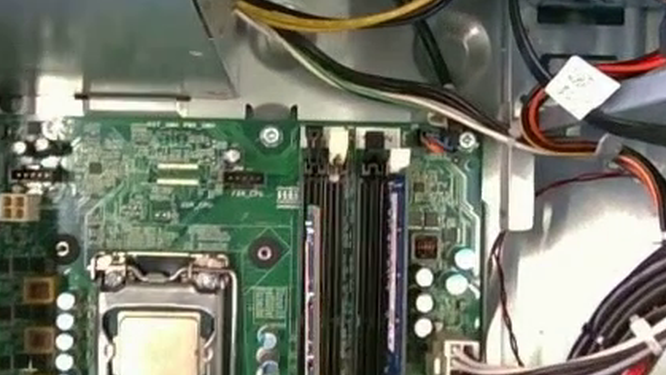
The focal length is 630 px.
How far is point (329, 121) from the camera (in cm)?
23.4
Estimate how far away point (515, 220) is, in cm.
23.9
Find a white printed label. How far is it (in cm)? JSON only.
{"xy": [580, 88], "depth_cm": 16.3}
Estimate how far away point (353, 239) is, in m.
0.230
